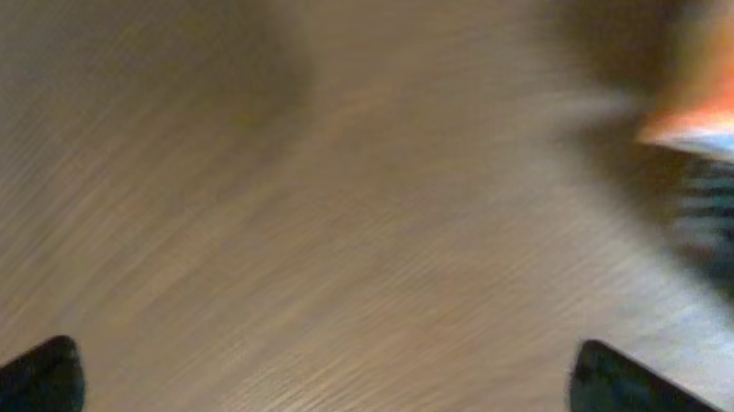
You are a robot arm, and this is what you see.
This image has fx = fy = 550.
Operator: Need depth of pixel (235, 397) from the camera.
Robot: 22.8 cm.
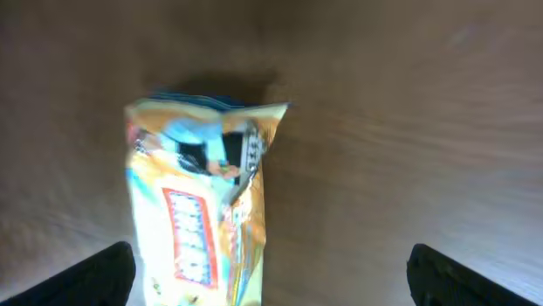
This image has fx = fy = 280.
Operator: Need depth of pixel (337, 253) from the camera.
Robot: 21.9 cm.
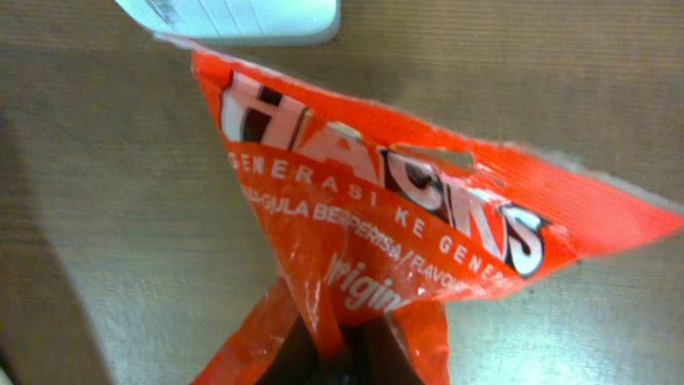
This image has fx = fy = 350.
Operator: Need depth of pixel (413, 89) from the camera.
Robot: 17.0 cm.
